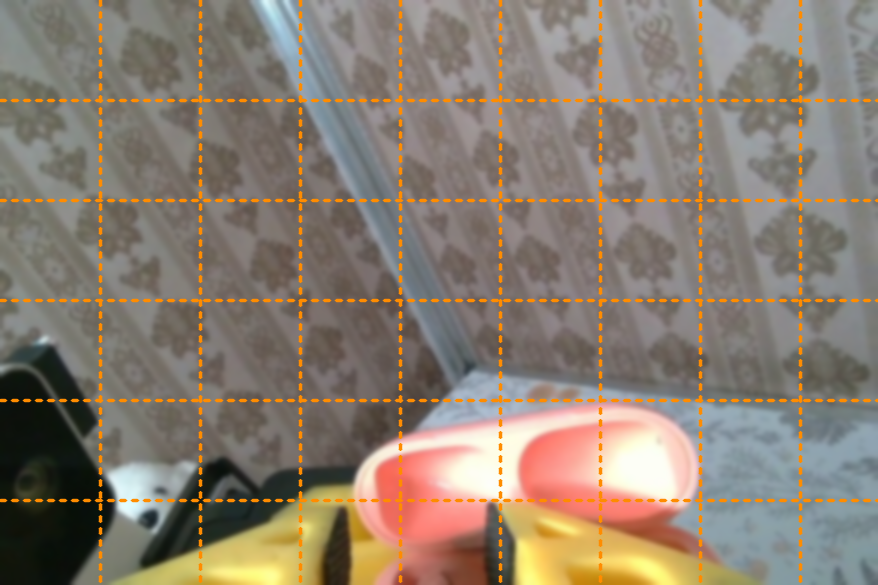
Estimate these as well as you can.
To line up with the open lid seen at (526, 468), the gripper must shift right.
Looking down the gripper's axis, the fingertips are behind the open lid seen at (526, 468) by 1.0 centimetres.
